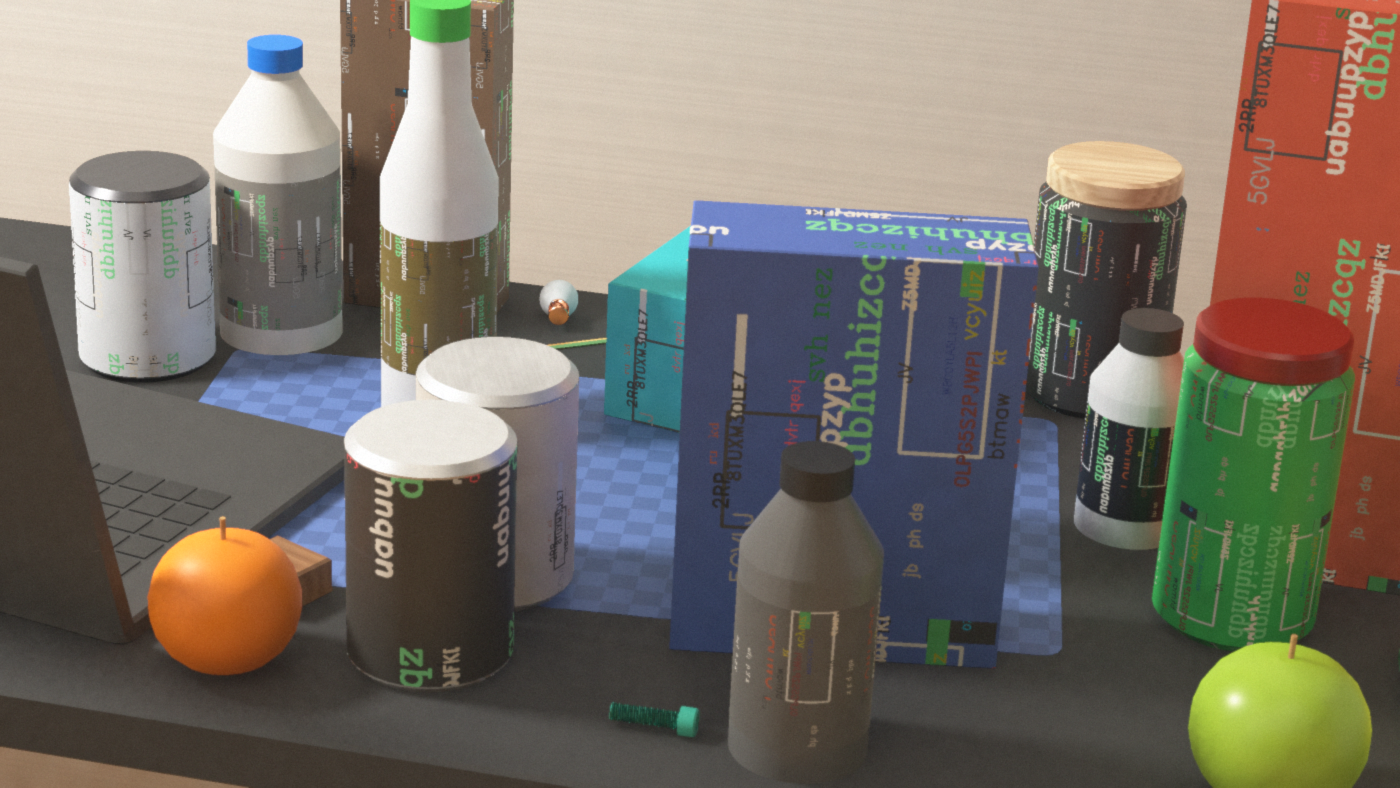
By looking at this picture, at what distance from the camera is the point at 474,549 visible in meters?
1.10

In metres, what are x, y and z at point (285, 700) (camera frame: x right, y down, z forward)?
(-0.179, 0.132, 1.117)

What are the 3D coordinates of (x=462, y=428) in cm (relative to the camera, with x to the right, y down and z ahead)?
(-10.2, 1.5, 111.7)

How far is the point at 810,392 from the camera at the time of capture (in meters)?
1.11

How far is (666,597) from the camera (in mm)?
1215

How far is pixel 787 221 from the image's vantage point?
112.1 centimetres

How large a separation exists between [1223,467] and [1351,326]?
106 millimetres

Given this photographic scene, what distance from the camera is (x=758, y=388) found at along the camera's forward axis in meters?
1.11

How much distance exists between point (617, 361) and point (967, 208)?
1.328 feet

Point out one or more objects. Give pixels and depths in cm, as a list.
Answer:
- jar [1254, 472]: 115.0 cm
- bulb [558, 300]: 149.7 cm

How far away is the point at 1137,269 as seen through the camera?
1.38m

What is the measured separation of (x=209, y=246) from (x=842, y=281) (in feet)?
1.49

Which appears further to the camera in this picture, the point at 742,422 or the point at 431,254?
the point at 431,254

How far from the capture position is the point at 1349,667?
3.888 feet

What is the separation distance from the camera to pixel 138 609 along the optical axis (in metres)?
1.16

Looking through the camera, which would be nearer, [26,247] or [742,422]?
[742,422]

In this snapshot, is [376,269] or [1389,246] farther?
[376,269]

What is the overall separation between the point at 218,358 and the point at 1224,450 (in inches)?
22.85
